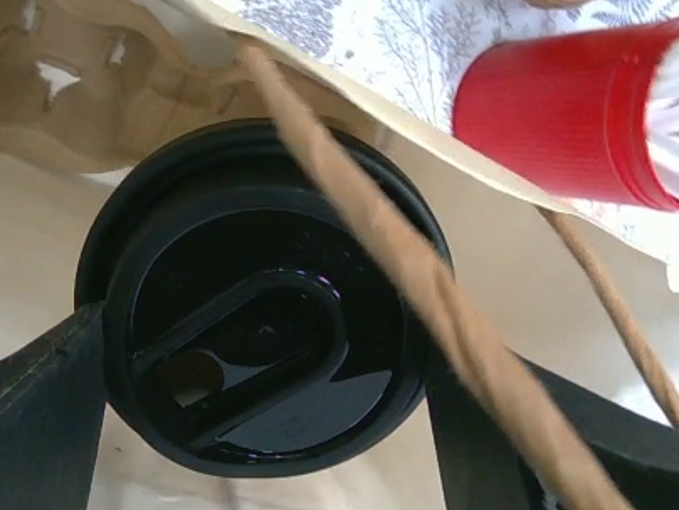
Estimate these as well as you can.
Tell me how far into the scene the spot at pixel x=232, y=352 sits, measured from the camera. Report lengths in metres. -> It's 0.146 m away.
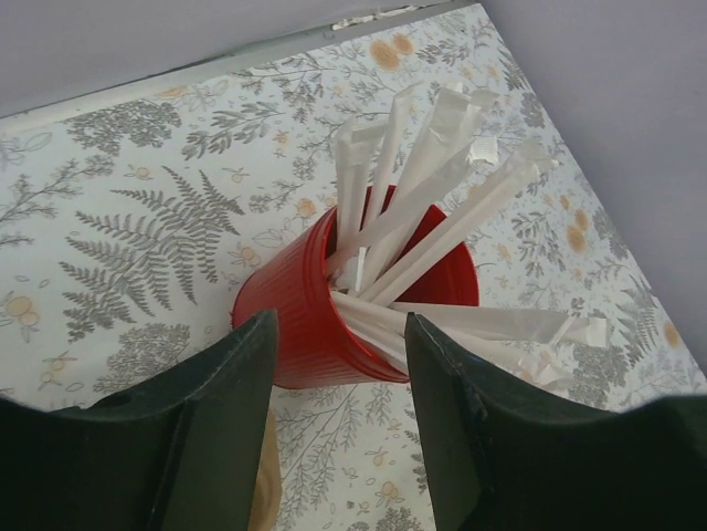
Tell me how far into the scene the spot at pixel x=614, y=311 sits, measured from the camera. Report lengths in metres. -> It's 0.599 m away.
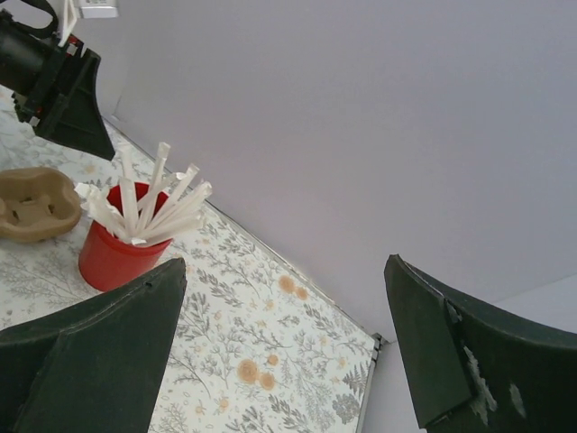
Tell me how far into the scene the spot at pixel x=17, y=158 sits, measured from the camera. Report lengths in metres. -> It's 0.570 m away.
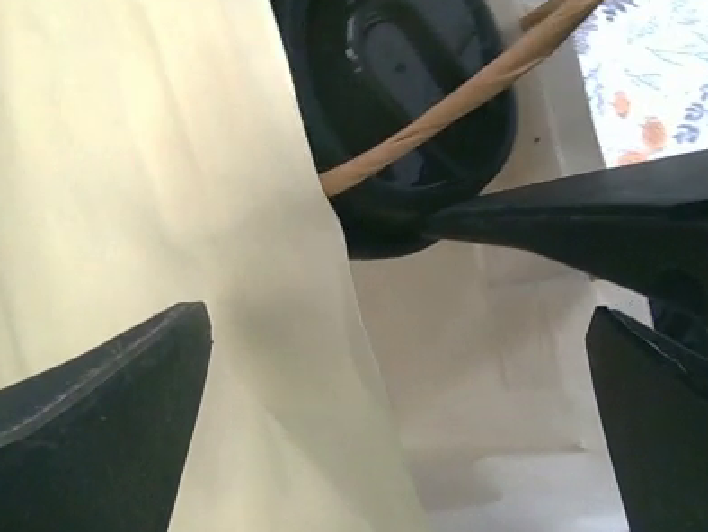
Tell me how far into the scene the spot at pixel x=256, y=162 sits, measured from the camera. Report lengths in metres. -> It's 0.142 m away.
